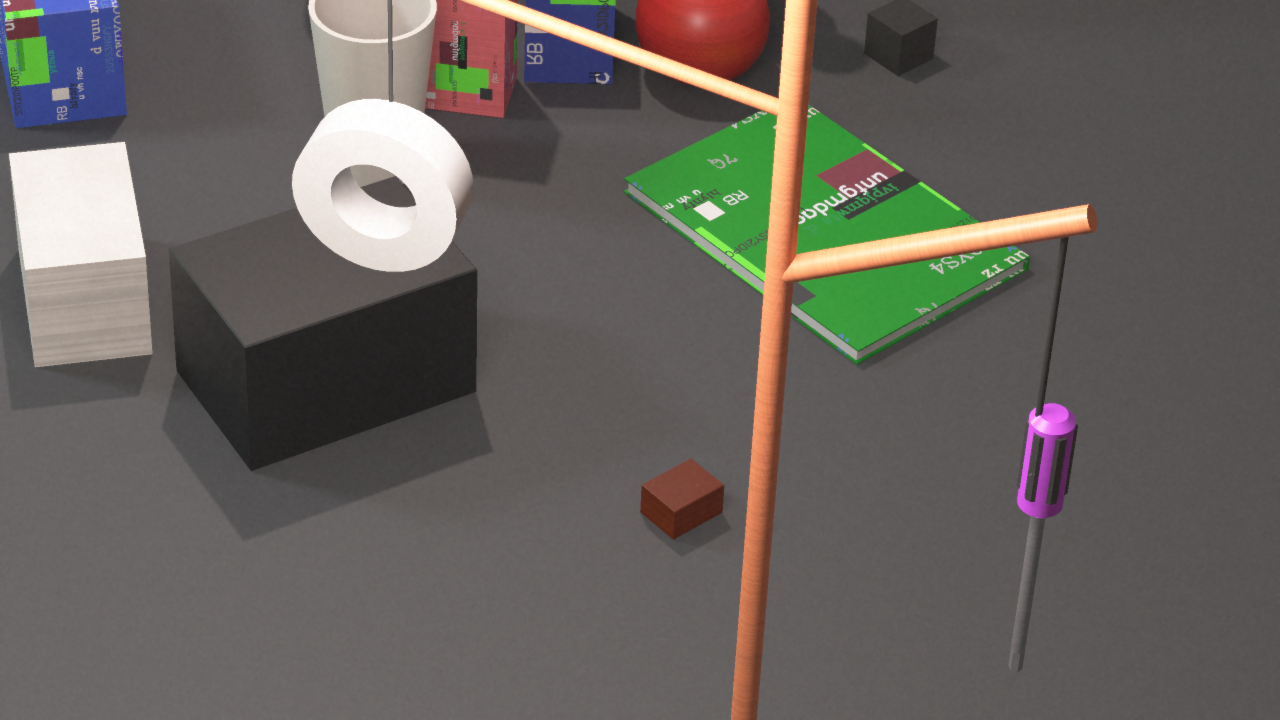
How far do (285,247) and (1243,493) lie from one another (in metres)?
0.480

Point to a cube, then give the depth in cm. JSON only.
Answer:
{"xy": [900, 36], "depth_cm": 193.3}

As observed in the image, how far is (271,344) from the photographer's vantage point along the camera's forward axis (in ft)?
5.368

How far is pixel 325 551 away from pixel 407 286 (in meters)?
0.133

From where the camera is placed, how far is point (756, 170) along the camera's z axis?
73.33 inches

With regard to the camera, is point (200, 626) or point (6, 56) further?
point (6, 56)

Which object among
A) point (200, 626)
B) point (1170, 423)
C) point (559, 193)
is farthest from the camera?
point (559, 193)

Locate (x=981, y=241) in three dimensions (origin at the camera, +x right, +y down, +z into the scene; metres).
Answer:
(0.115, -0.040, 1.170)

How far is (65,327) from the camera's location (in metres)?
1.721

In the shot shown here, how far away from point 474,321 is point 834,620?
236mm

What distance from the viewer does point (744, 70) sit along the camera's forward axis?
1919 mm

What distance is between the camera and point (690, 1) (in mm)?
1889

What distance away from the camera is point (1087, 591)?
1.638 meters

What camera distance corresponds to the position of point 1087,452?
171.3 cm

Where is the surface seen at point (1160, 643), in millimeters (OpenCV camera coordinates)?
(241, 131, 1613)

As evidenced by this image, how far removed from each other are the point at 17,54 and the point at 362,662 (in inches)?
17.74

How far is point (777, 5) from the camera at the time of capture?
199.9cm

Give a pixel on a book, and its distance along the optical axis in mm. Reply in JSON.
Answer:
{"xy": [834, 212], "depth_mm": 1837}
